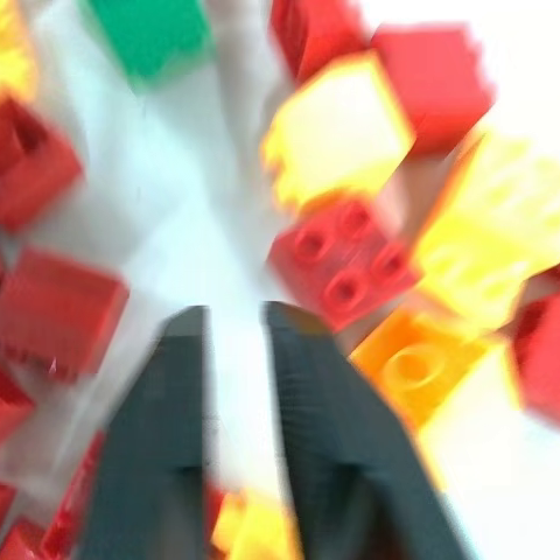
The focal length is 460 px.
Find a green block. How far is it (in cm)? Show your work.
Position in the image: (147, 34)
Edges: (107, 40), (209, 40)
Apparent size = 209 - 107 = 102 px
Actual size ~ 3.2 cm
Distance from the camera = focal length * actual size / apparent size = 460 * 3.2 / 102 = 14.4 cm
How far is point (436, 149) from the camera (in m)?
0.148
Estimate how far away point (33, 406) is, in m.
0.130
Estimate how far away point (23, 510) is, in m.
0.127
